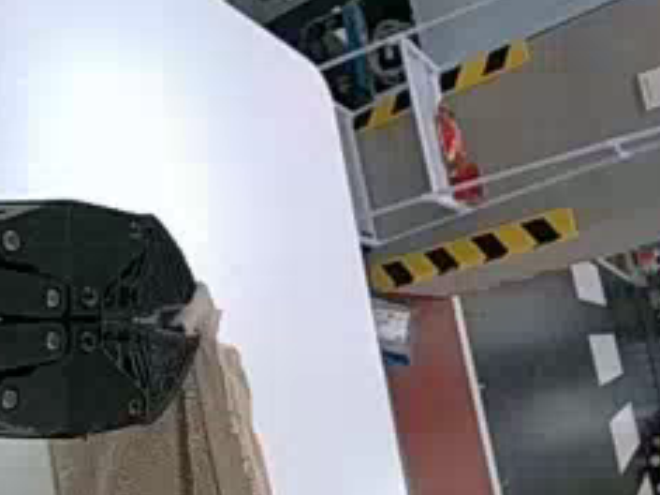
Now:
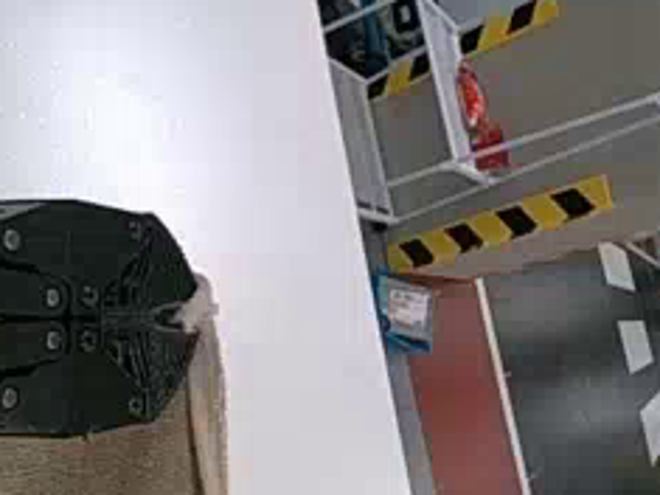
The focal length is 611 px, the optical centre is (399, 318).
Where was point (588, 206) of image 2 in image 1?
[555, 234]
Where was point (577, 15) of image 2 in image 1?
[545, 61]
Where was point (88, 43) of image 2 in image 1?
[198, 177]
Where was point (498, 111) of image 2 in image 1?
[474, 145]
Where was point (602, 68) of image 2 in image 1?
[567, 110]
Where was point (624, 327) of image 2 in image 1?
[594, 341]
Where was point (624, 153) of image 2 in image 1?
[587, 187]
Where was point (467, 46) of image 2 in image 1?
[445, 85]
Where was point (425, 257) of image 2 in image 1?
[406, 277]
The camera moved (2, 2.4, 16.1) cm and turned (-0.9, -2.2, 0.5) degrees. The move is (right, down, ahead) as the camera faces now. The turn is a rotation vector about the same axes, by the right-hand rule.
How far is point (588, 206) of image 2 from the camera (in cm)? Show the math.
Same point in image 1: (555, 234)
Lens distortion: small
Corrected for the turn = (555, 234) rotated by (0.9, 2.2, -0.5) degrees = (580, 222)
Parallax in y = 222 − 206 = 16 px
Pixels from centre = 222 − 318 = -96 px
Depth = (focal length × move down − pixels from centre × move ahead) / parallax = (611 × 2.4 − (-96) × 16.1) / 16 = (1466.4 − (-1545.6)) / 16 = 3012 / 16 = 188.2 cm
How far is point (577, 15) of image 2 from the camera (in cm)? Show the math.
Same point in image 1: (545, 61)
Lens distortion: small
Corrected for the turn = (545, 61) rotated by (0.9, 2.2, -0.5) degrees = (569, 46)
Parallax in y = 46 − 15 = 31 px
Pixels from centre = 46 − 318 = -272 px
Depth = (focal length × move down − pixels from centre × move ahead) / parallax = (611 × 2.4 − (-272) × 16.1) / 31 = (1466.4 − (-4379.2)) / 31 = 5845.6 / 31 = 188.6 cm
